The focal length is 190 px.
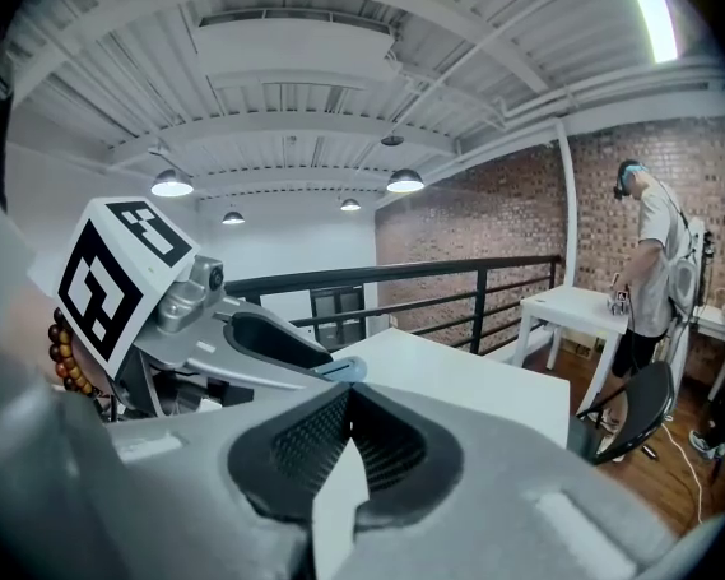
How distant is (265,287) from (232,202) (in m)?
6.058

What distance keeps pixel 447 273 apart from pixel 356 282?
590 millimetres

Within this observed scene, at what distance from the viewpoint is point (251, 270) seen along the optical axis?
18.255 ft

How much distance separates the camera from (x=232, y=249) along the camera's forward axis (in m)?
5.224

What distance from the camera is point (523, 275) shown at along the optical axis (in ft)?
7.547

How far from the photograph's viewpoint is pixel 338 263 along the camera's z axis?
20.949ft

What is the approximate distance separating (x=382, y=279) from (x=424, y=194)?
392.1cm

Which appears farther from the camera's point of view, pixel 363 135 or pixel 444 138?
pixel 444 138

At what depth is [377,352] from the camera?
609mm

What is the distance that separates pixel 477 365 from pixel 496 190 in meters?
3.121

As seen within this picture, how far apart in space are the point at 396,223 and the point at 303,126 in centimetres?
372.5

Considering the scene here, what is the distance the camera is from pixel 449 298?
1.191 metres

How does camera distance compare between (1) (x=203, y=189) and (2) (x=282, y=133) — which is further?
(1) (x=203, y=189)

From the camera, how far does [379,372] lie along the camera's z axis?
505mm

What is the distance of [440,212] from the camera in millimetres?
3682

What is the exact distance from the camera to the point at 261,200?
5.183m

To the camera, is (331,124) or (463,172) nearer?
(331,124)

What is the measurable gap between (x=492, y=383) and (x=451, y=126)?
363.2 centimetres

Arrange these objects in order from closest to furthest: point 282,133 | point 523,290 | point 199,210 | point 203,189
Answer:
point 282,133 → point 523,290 → point 203,189 → point 199,210

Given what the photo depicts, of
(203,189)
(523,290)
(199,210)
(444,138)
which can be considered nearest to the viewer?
(523,290)

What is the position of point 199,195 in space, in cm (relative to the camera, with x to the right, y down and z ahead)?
(-464.4, -271.4, 417.3)

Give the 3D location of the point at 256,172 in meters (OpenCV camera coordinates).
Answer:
(-2.318, -2.603, 3.547)

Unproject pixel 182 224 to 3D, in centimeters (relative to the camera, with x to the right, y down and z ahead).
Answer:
(-477.4, -174.1, 384.8)
